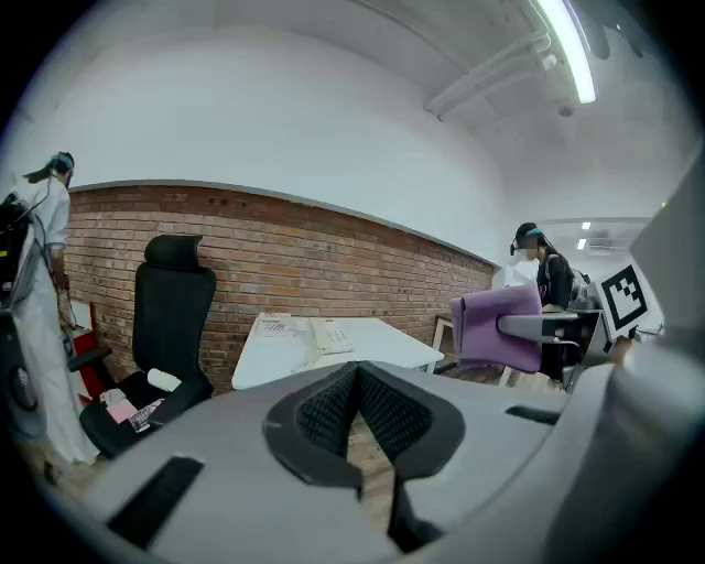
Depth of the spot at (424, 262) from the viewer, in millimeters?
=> 1410
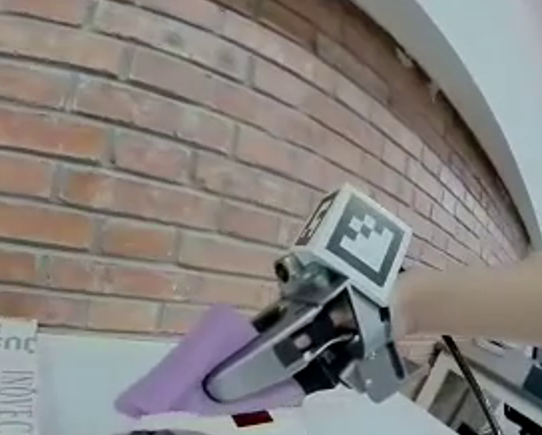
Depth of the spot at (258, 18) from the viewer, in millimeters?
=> 492
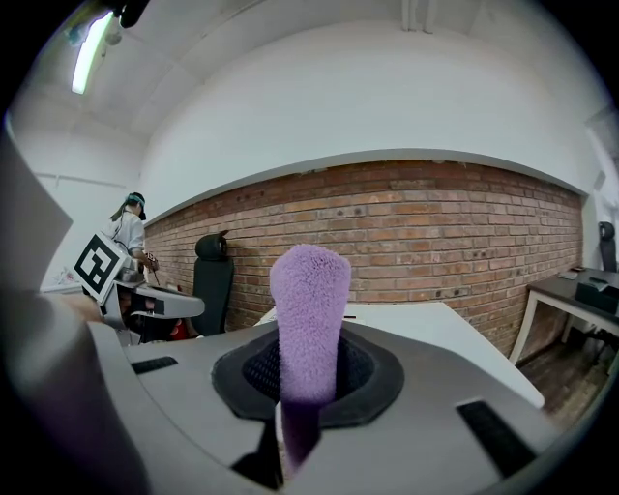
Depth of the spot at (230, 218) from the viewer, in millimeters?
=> 917
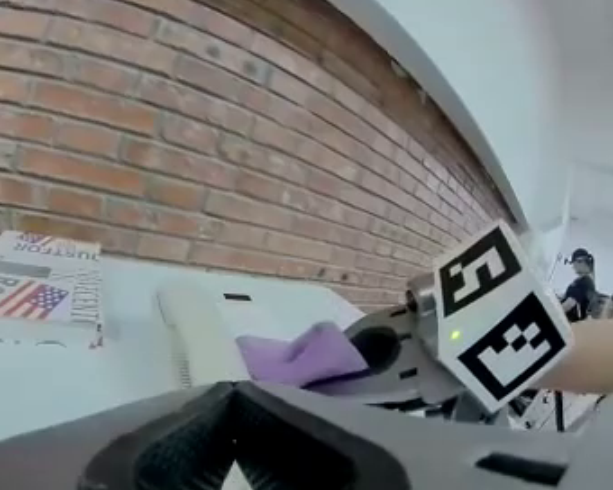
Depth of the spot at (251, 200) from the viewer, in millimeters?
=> 603
